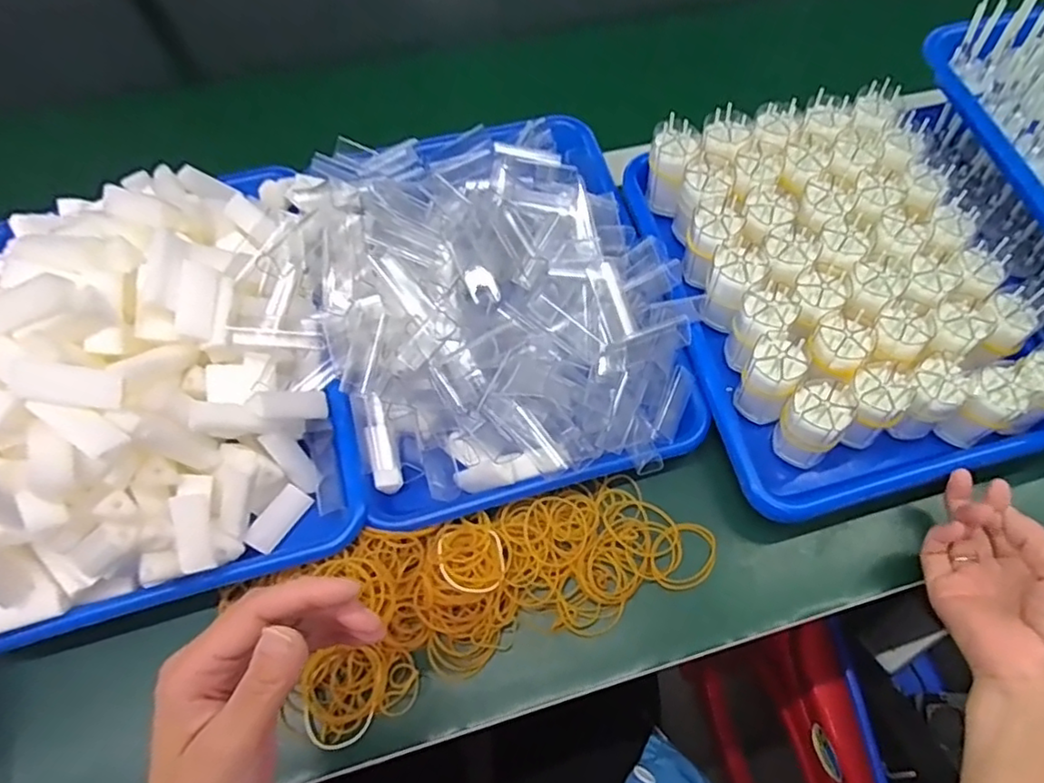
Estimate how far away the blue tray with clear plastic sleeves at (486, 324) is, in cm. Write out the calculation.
Edge pixels: (466, 132), (555, 490)
True span ≈ 27.0 cm
Span in the image = √((555 - 466)² + (490 - 132)²) = 369 px
Focal length ≈ 620 px
Distance = focal length × true span / span in the image = 620 × 27.0 / 369 = 45.4 cm
